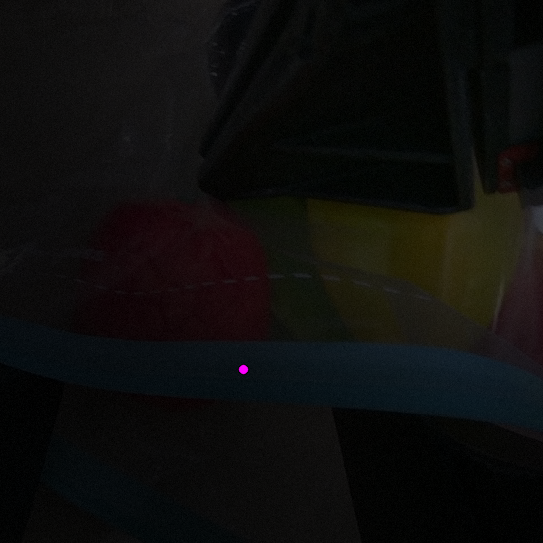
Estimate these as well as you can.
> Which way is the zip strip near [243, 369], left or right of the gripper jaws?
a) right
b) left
a
